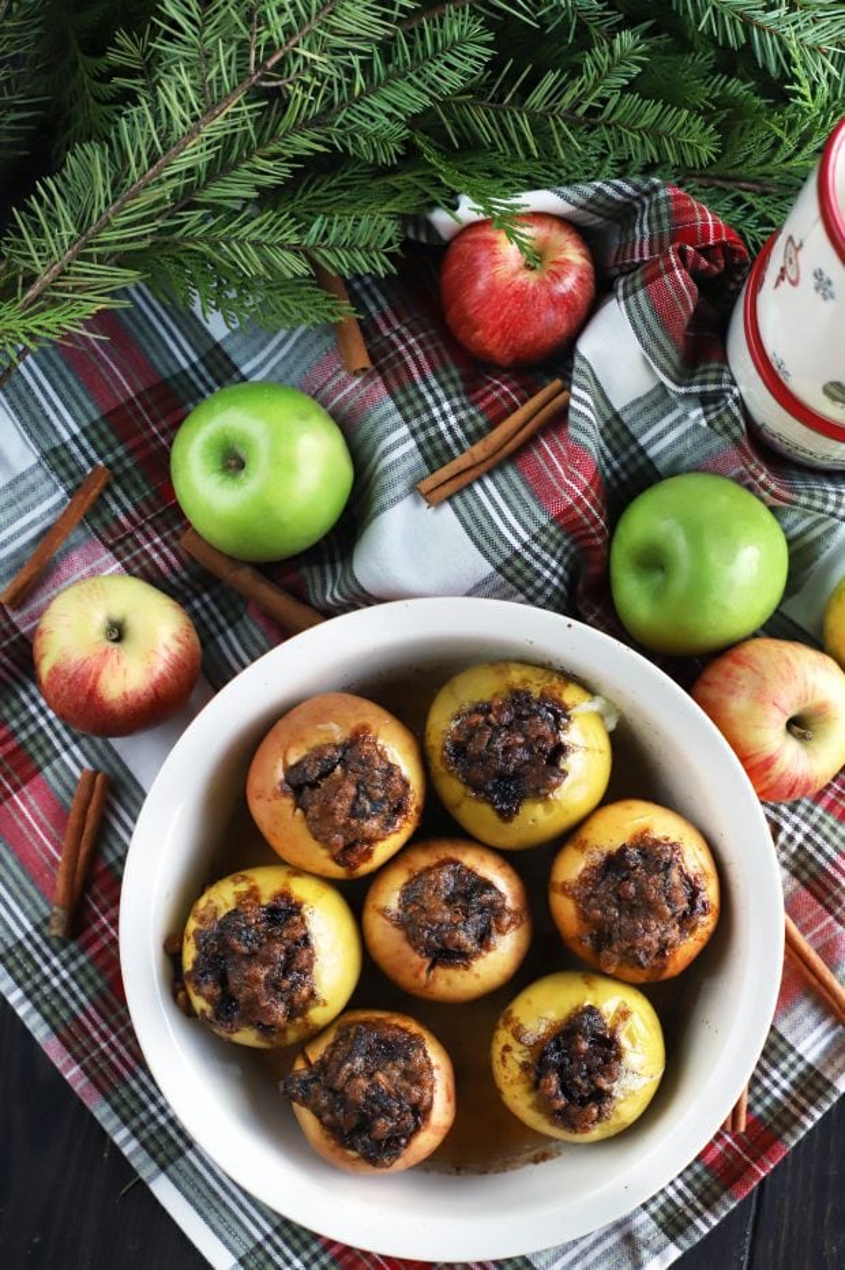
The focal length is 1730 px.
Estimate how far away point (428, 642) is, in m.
0.721
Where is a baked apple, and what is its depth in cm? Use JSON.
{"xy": [270, 955], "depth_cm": 67.9}
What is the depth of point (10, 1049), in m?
0.771
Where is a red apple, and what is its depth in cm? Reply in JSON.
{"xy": [115, 654], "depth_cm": 73.1}
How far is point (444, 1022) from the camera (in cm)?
73.1
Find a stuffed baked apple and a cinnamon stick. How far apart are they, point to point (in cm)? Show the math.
Stuffed baked apple: pixel (517, 752), depth ≈ 69.4 cm
Cinnamon stick: pixel (78, 848), depth ≈ 75.6 cm
Gap in the image plane ≈ 19.4 cm
Depth gap = 75.6 − 69.4 = 6.2 cm
Straight-line distance = √(gap in the image plane² + depth gap²) = √(19.4² + 6.2²) = 20.4 cm
